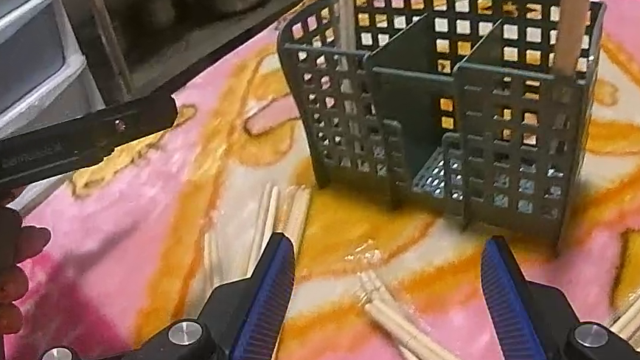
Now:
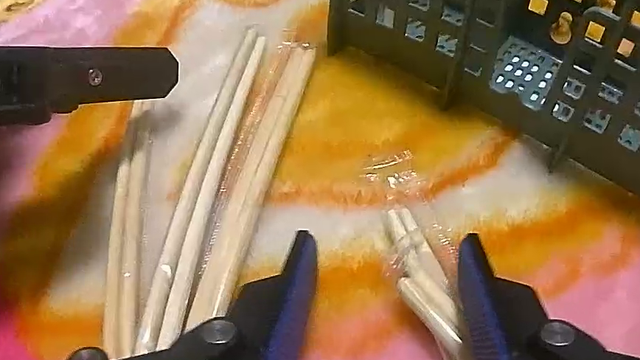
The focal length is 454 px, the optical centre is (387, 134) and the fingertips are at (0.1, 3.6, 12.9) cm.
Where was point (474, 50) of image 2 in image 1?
[397, 171]
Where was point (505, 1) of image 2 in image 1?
[404, 139]
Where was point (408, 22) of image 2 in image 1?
[358, 161]
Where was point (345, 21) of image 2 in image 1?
[324, 167]
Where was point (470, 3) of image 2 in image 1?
[385, 145]
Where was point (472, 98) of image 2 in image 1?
[408, 198]
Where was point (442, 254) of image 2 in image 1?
[394, 291]
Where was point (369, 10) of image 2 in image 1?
[335, 158]
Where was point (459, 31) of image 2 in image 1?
[385, 162]
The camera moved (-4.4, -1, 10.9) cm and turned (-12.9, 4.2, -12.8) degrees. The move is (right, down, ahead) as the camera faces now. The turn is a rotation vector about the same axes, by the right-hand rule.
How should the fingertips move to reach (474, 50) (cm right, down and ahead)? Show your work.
Match in image 1: (397, 171)
Lens distortion: small
Corrected for the turn = (397, 171) rotated by (12.9, -4.2, 12.8) degrees = (367, 67)
Disparity in x = 367 − 474 = -107 px
Pixels from centre = 367 − 387 = -20 px
Depth = (focal length × move right − pixels from centre × move ahead) / disparity = (454 × (-4.4) − (-20) × 10.9) / (-107) = (-1997.6 − (-218)) / (-107) = -1779.6 / (-107) = 16.6 cm
Right of the camera ≈ 3.3 cm
Down from the camera ≈ -3.2 cm
Offset = (right, down, depth) − fingertips = (3.3, -3.2, 16.6) − (0.1, 3.6, 12.9) = (3.2, -6.8, 3.7) cm
Between the fingers? no
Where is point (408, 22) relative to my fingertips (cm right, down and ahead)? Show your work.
Match in image 1: (358, 161)
Lens distortion: small
Corrected for the turn = (358, 161) rotated by (12.9, -4.2, 12.8) degrees = (330, 48)
Disparity in x = 330 − 408 = -78 px
Pixels from centre = 330 − 387 = -57 px
Depth = (focal length × move right − pixels from centre × move ahead) / disparity = (454 × (-4.4) − (-57) × 10.9) / (-78) = (-1997.6 − (-621.3)) / (-78) = -1376.3 / (-78) = 17.6 cm
Right of the camera ≈ 0.9 cm
Down from the camera ≈ -4.5 cm
Offset = (right, down, depth) − fingertips = (0.9, -4.5, 17.6) − (0.1, 3.6, 12.9) = (0.8, -8.1, 4.7) cm
Between the fingers? no
